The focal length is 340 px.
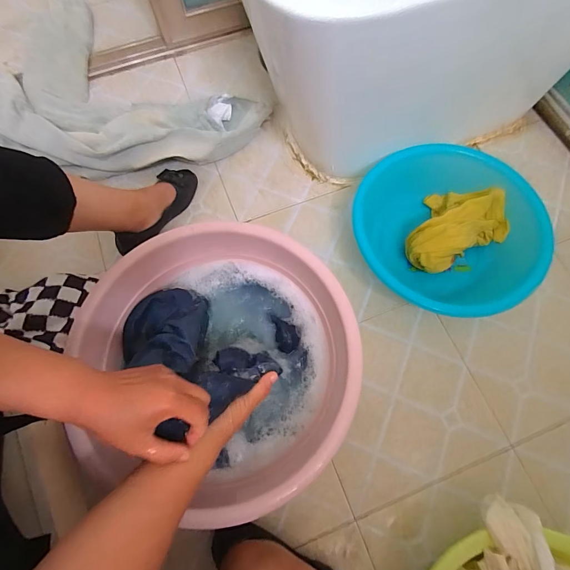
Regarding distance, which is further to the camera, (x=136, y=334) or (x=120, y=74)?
(x=120, y=74)

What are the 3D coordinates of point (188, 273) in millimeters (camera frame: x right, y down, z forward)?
(-173, -20, 617)

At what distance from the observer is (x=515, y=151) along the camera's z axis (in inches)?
32.63

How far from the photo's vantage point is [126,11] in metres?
1.021

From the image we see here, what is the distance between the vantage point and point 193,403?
13.79 inches

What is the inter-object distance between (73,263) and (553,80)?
43.92 inches

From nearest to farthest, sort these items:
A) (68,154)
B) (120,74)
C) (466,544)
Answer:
(466,544) < (68,154) < (120,74)

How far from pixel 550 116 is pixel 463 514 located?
0.896 meters

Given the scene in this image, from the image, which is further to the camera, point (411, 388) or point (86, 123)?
point (86, 123)

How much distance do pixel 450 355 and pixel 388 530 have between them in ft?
1.055

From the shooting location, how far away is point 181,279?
61.4 centimetres

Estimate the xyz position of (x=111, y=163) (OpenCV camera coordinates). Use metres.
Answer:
(-0.376, -0.264, 0.747)

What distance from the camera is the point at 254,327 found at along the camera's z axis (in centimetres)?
59.4

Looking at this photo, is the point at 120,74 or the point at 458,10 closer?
the point at 458,10

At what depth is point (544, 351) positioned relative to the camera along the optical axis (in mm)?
661

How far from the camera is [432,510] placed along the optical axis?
564 mm

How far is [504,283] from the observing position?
1.998ft

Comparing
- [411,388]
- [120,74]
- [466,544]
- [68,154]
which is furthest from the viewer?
[120,74]

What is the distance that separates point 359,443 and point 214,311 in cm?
34.6

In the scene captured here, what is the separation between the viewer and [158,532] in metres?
0.300

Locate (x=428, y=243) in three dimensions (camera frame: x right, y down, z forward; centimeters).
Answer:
(27.4, -7.9, 65.5)

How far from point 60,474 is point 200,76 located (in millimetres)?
968

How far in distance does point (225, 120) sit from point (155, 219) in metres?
0.307
